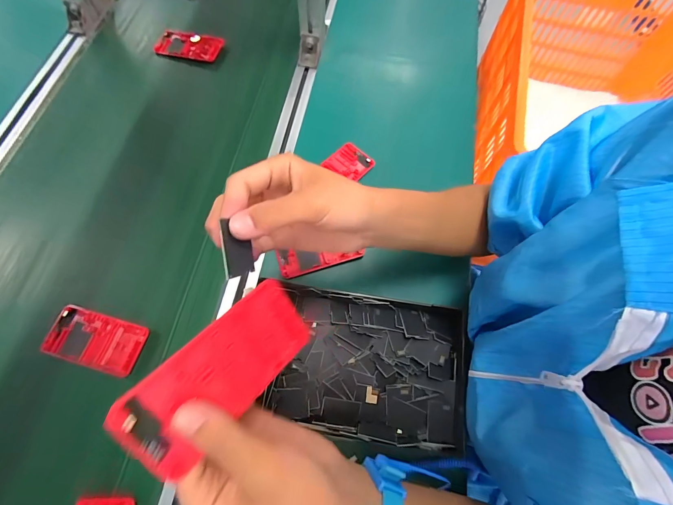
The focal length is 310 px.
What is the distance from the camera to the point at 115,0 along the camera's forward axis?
685 mm

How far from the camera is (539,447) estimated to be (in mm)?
237

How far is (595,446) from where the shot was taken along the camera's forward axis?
191mm

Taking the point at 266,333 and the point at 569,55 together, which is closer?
the point at 266,333

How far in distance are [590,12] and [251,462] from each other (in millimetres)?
1189

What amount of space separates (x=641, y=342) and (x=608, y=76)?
1125 mm

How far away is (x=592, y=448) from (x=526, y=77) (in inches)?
44.77

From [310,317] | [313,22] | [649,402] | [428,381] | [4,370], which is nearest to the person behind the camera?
[649,402]

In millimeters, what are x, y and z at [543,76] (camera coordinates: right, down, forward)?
(638, -542, 968)

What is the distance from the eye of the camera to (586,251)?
23.3 cm

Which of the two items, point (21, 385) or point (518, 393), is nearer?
point (518, 393)

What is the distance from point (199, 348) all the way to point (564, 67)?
1.214m

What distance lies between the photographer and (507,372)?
11.32 inches

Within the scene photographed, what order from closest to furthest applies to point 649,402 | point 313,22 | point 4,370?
point 649,402
point 313,22
point 4,370

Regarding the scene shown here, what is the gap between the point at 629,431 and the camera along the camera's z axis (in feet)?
0.609

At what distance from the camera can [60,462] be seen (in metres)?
0.820

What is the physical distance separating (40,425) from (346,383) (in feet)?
3.257

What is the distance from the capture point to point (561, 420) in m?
0.224

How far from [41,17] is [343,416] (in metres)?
2.325

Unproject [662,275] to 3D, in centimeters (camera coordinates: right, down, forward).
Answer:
(17.2, 1.2, 16.5)

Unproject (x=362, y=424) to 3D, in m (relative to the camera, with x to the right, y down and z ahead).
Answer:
(0.029, 0.191, 0.348)

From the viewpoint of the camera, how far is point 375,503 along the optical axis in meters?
0.234

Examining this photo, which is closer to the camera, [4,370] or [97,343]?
[97,343]
